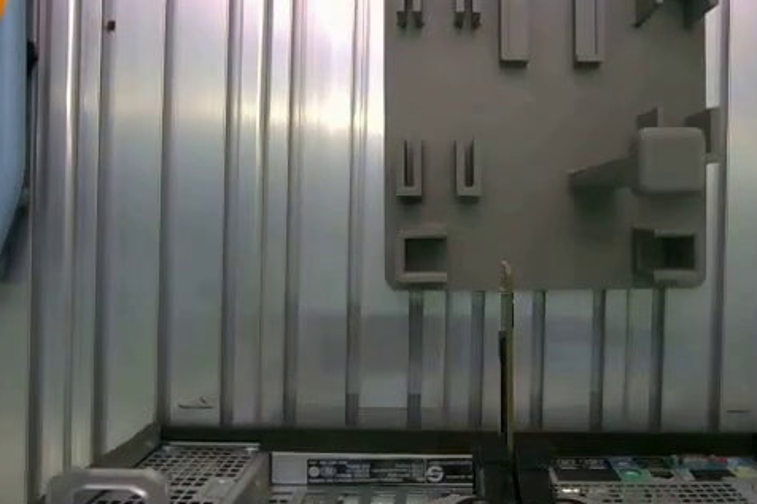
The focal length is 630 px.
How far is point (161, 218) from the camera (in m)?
0.398
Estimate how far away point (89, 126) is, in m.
0.394
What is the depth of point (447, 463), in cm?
38.9
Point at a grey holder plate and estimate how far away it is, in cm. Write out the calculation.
Location: (552, 132)
Endpoints: (385, 120), (718, 120)
Size in the image = 718 - 385 = 333 px
True size ~ 20.1 cm
Distance from the camera = focal length * true size / size in the image = 630 * 20.1 / 333 = 38.0 cm
